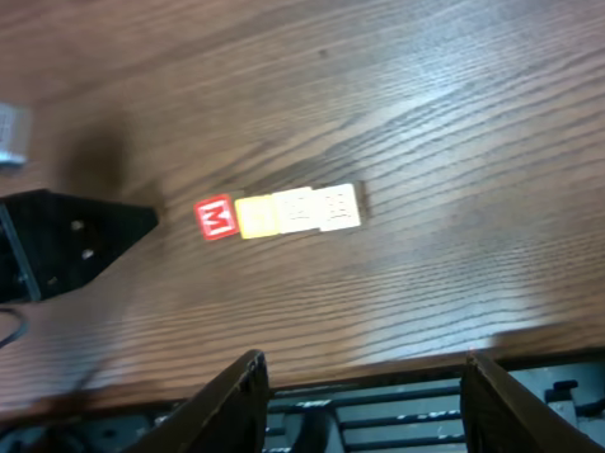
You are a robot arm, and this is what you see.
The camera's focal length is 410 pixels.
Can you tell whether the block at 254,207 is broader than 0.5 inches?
Yep.

